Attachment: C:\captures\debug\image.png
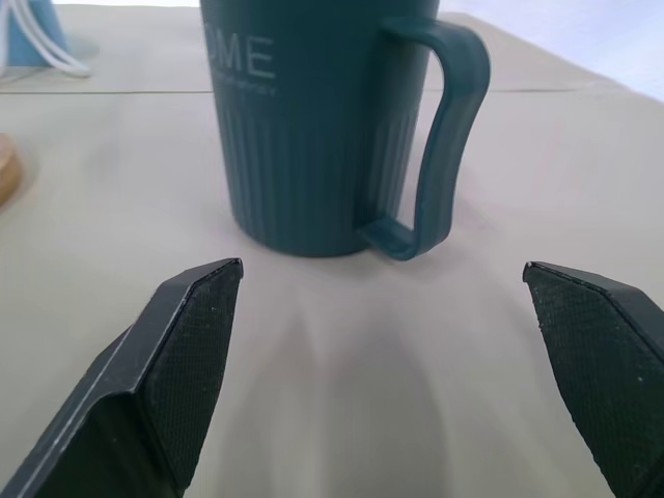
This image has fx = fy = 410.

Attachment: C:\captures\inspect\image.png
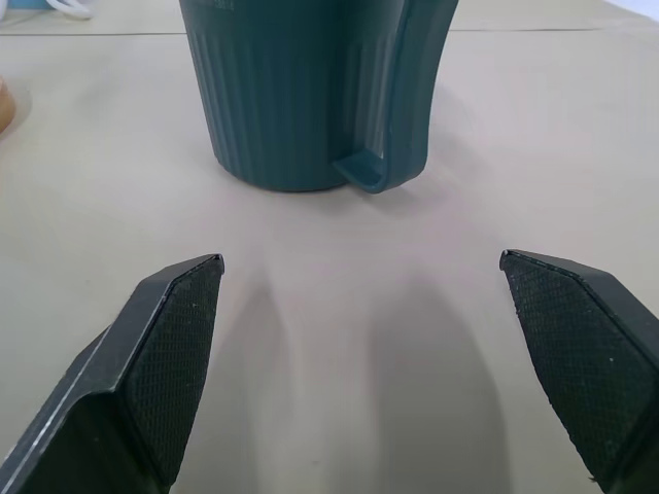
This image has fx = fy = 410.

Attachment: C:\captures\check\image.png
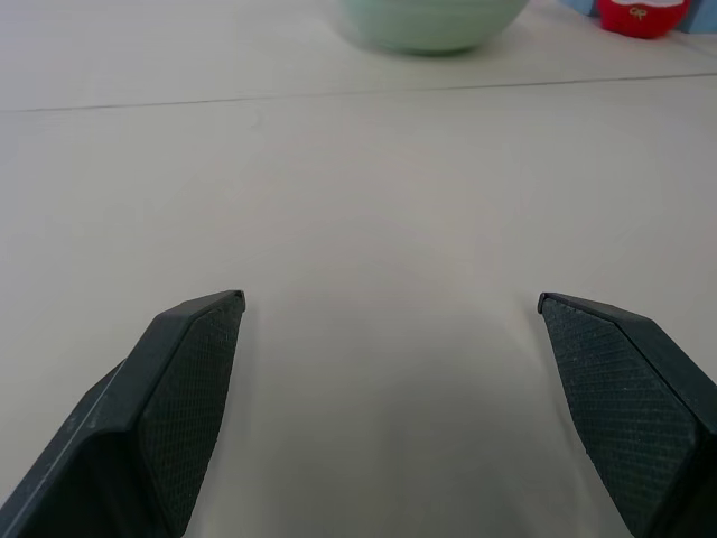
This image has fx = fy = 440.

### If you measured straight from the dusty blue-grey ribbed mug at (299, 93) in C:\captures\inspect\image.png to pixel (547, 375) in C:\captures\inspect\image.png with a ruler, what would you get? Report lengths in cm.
Straight line: 10.7 centimeters.

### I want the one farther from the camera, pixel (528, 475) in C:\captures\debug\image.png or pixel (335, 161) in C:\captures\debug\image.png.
Pixel (335, 161) in C:\captures\debug\image.png is farther.

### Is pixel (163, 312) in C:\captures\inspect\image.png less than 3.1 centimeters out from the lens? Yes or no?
no

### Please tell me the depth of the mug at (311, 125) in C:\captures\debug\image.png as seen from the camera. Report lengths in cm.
Close to 13.0 centimeters.

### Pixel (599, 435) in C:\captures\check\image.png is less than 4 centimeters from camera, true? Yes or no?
no

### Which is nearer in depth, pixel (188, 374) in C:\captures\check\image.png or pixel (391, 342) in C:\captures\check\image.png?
It looks like pixel (188, 374) in C:\captures\check\image.png is nearer.

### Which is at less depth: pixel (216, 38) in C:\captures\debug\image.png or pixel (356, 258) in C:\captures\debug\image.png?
Pixel (216, 38) in C:\captures\debug\image.png is closest.

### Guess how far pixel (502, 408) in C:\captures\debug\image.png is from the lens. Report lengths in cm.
Looks like 11.6 centimeters.

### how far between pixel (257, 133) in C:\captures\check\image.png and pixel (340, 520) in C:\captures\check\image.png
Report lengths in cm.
It comes to 14.7 centimeters.

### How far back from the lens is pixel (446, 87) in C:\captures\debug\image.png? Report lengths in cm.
11.3 centimeters or so.

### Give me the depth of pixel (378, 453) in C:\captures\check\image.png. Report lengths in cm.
I'd estimate 8.8 centimeters.

